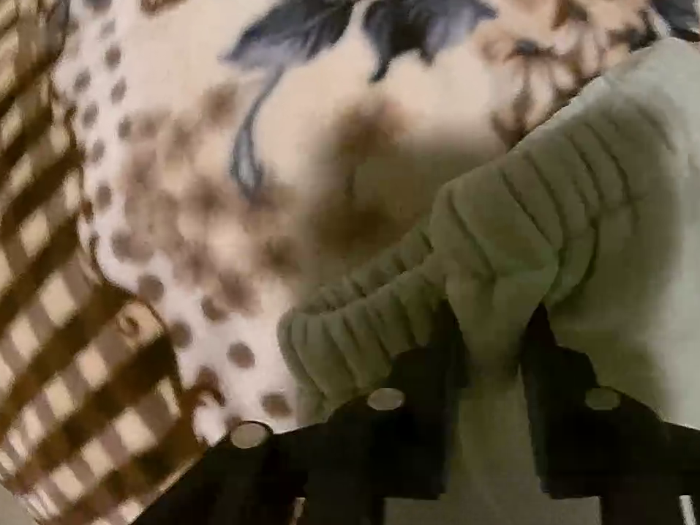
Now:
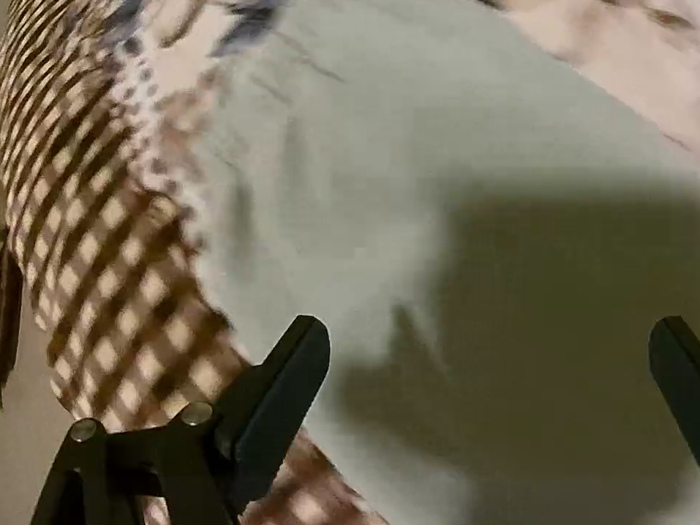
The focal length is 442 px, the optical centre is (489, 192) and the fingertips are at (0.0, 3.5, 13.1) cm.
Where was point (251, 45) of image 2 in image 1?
[301, 65]
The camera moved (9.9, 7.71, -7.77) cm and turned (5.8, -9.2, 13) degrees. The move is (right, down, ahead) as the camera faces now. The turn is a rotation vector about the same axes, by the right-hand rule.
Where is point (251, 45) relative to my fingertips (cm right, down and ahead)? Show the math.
Same point in image 1: (301, 65)
Lens distortion: too large to triangulate
Depth ~ 24.7 cm
Right of the camera ~ -15.6 cm
Down from the camera ~ -9.6 cm
Offset = (right, down, depth) - fingertips = (-15.6, -9.6, 24.7) - (0.0, 3.5, 13.1) = (-15.6, -13.1, 11.6) cm
Would the fingertips close on that exact spot? no
